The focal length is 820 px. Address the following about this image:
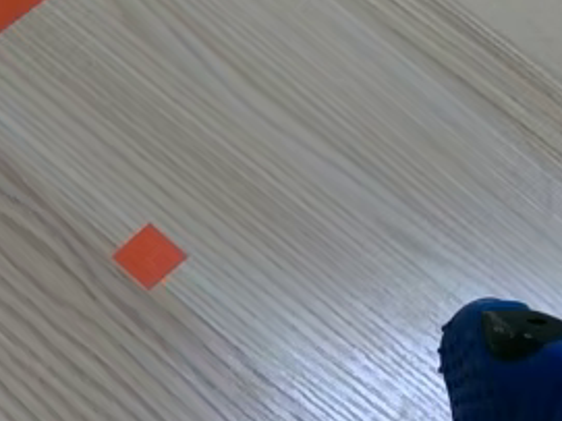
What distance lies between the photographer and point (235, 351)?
28.7 cm

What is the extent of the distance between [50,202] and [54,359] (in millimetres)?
60

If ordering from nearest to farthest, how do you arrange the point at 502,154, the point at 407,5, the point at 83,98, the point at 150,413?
the point at 150,413
the point at 83,98
the point at 502,154
the point at 407,5

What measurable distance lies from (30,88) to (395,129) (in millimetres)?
149

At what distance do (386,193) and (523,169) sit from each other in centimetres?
6.6

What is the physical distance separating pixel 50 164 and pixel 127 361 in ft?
0.267

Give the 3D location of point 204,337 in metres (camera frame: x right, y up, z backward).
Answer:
(-0.027, -0.045, -0.287)

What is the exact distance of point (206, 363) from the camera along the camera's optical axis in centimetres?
28.2

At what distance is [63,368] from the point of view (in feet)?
0.883

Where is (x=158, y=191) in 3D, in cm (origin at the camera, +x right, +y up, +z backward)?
(-4.6, 0.7, -30.9)

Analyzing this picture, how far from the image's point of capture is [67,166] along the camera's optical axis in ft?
1.000

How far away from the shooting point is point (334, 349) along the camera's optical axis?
0.973ft

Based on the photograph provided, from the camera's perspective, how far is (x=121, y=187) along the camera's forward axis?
1.004ft

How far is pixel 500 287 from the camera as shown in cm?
32.6

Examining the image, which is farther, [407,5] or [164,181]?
[407,5]

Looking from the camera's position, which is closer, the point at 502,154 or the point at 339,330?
the point at 339,330

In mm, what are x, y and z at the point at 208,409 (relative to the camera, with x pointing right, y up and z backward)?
(-25, -69, -275)

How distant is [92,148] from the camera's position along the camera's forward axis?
1.019 feet

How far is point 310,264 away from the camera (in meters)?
0.310

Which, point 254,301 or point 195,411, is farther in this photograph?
point 254,301

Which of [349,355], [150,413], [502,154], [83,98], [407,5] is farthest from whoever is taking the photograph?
[407,5]

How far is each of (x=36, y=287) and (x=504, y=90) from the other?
22.2cm

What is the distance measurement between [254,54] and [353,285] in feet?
0.354
